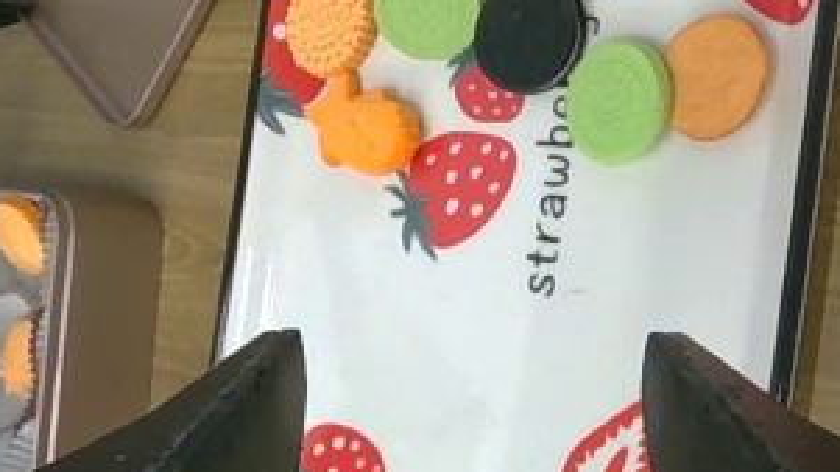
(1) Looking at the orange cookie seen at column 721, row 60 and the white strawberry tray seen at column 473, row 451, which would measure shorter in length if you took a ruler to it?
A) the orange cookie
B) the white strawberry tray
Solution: A) the orange cookie
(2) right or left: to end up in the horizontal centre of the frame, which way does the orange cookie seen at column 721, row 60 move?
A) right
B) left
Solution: B) left
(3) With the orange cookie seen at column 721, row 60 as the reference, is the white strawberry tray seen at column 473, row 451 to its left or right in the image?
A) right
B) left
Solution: B) left
